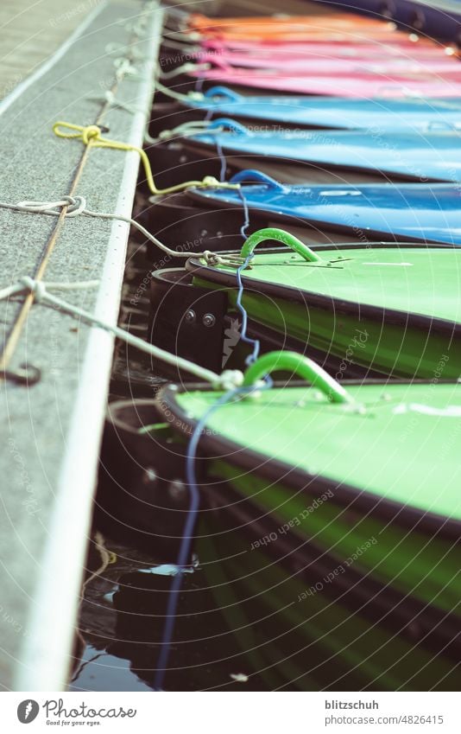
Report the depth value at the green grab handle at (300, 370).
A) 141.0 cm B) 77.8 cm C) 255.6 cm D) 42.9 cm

C)

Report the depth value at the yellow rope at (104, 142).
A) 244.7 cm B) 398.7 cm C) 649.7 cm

B)

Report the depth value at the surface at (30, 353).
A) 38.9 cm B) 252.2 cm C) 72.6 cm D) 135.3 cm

B)

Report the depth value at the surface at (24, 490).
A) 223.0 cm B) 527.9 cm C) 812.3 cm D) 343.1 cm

A)

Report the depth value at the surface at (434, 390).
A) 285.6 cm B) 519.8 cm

A)

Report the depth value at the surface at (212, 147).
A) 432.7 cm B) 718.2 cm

A)

